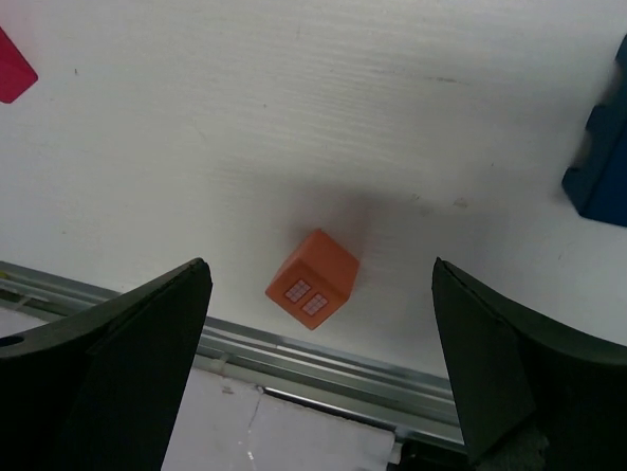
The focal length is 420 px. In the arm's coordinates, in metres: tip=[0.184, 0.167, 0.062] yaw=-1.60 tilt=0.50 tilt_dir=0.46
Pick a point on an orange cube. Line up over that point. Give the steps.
Orange cube: pixel (313, 283)
Spot straight below the gripper: (352, 211)
Gap right in the picture ≈ -0.010 m
Gap up in the picture ≈ -0.022 m
Picture right, in the arm's axes = (cos(yaw), sin(yaw)) = (cos(-1.60), sin(-1.60)) = (-0.029, -1.000)
Picture up, in the arm's axes = (-sin(yaw), cos(yaw)) = (1.000, -0.029)
Move = gap right · picture right + gap up · picture up = -0.010 · (-0.029, -1.000) + (-0.022) · (1.000, -0.029) = (-0.022, 0.011) m
New position = tip + move = (0.184, 0.167) + (-0.022, 0.011) = (0.162, 0.178) m
Distance to move = √((-0.022)² + 0.011²) = 0.025 m
Already lined up (within 0.02 m)? 0.025 ≥ 0.02, so no
